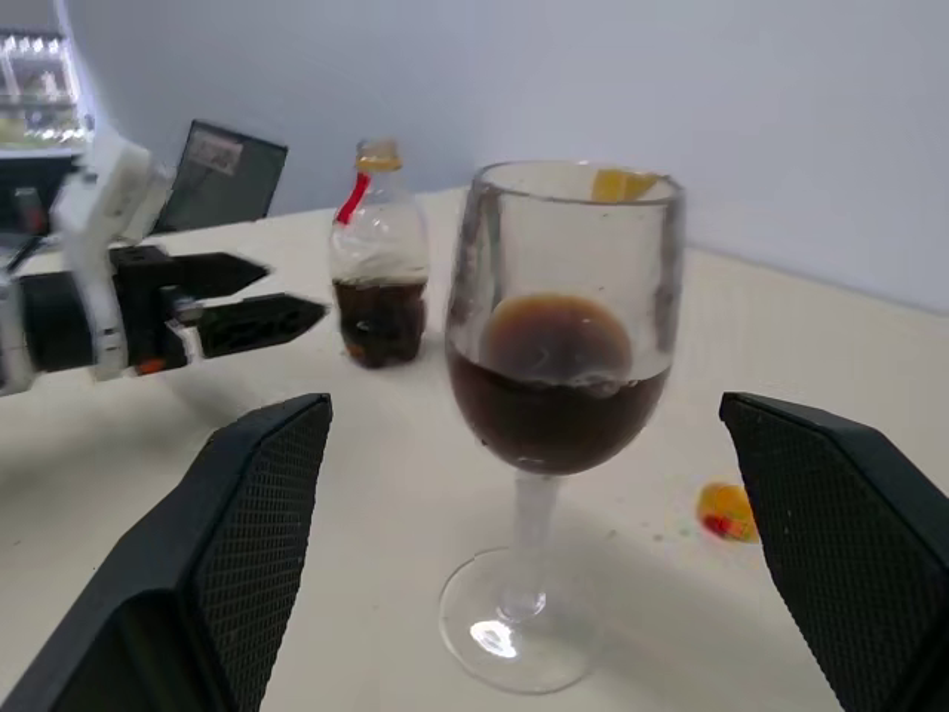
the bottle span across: 0.062 m
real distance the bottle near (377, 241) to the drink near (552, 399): 0.222 m
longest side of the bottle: 0.145 m
